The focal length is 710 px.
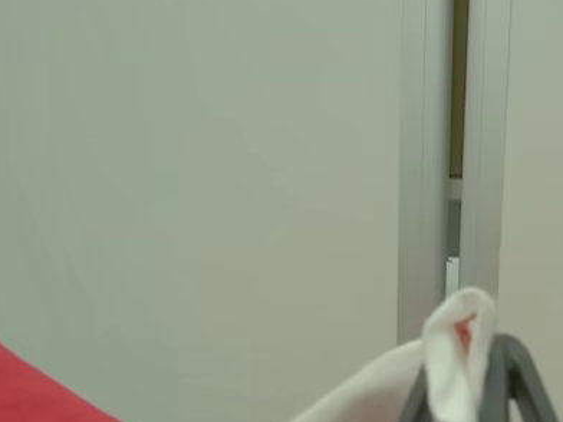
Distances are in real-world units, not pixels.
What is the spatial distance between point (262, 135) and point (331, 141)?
62 mm

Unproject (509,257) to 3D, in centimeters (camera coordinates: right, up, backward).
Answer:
(17.0, -3.4, -51.8)

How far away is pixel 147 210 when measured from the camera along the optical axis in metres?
0.673

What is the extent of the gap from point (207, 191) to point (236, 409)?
0.191m

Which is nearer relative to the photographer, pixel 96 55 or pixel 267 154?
pixel 267 154

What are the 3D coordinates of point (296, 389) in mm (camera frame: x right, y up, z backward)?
(12, -152, -603)

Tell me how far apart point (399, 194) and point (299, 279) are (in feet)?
0.370

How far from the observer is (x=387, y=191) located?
56.8cm

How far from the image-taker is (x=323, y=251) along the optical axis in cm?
59.3

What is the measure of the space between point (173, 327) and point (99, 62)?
242 millimetres

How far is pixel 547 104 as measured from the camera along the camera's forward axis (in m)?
0.509

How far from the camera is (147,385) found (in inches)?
26.55

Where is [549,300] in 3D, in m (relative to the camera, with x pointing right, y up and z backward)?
(0.198, -0.065, -0.502)

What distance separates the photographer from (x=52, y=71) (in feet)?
2.358

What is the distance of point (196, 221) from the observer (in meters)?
0.650

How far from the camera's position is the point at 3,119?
74.6 cm

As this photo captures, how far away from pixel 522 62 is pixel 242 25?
0.236 meters

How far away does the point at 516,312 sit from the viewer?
51.3cm

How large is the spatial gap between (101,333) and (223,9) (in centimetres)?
30.9
